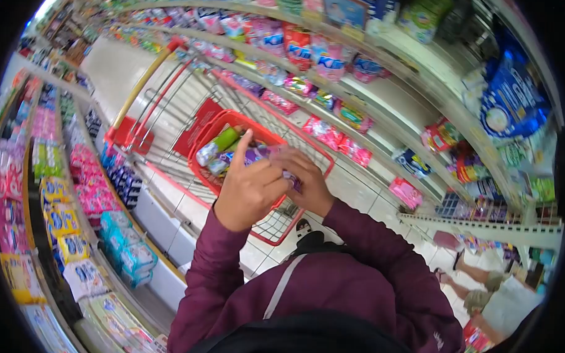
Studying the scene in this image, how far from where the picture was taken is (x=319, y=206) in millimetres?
311

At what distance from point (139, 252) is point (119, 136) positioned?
0.851 meters

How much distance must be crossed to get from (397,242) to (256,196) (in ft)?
0.915

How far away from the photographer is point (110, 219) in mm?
710

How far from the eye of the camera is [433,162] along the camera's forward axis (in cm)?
57.0

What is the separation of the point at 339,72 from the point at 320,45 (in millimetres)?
133

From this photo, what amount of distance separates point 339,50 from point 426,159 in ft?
1.700

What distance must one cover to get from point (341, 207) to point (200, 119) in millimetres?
617

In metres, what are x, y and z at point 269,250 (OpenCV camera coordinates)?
(-0.091, 0.539, 1.311)

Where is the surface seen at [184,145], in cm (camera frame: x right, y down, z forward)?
(-38.8, -12.2, 67.4)

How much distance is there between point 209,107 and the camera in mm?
681

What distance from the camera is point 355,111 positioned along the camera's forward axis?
2.410 feet

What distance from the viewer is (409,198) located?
40.08 inches

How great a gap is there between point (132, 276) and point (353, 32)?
130.9 cm

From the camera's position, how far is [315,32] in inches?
16.20

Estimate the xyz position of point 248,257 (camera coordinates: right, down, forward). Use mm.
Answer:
(-242, 582, 1266)

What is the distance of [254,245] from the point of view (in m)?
1.245

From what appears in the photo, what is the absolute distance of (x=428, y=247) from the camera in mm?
1215
